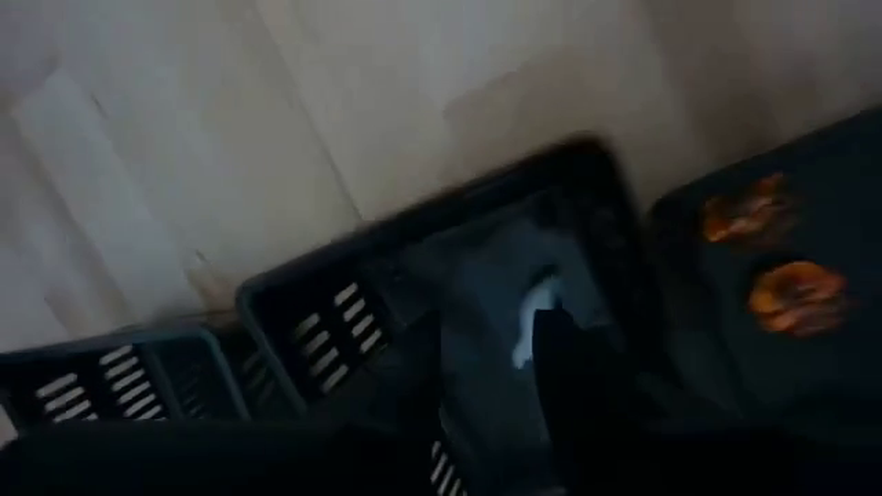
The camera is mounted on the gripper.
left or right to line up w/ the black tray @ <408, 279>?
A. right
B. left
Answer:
B. left
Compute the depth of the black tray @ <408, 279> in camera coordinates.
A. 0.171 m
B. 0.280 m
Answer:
A. 0.171 m
